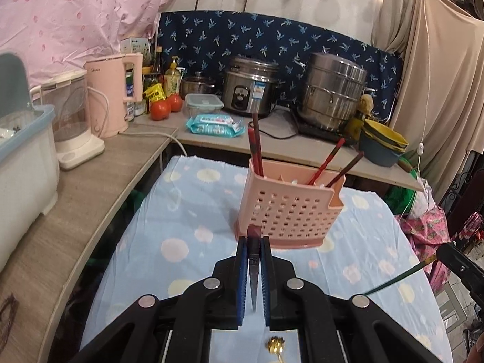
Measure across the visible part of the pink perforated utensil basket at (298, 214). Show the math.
Real size ≈ 15.9 cm
Opposite edges: (283, 248), (298, 165)
Apparent size = √((298 - 283)² + (248 - 165)²) = 84 px
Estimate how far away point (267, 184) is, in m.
0.311
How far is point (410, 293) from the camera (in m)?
0.331
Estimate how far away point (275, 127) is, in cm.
88.4
